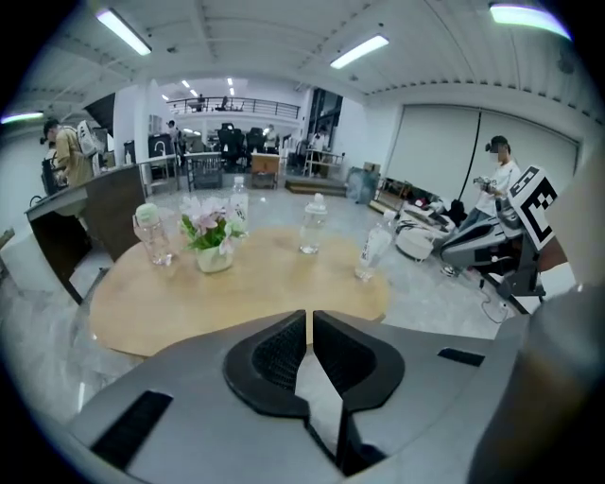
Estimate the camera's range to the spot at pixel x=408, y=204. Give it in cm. approx. 250.1 cm
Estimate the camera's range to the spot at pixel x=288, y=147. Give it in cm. approx. 684.0 cm
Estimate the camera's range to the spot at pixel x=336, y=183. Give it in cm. approx. 367.5 cm
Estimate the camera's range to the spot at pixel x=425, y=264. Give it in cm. approx. 139.8 cm
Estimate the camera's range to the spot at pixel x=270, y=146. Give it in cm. approx. 469.2 cm
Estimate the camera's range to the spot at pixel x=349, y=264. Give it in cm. approx. 49.7 cm
